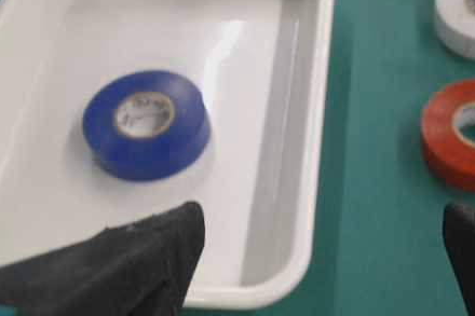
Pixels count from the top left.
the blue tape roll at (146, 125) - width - 72 mm
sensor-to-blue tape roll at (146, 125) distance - 432 mm
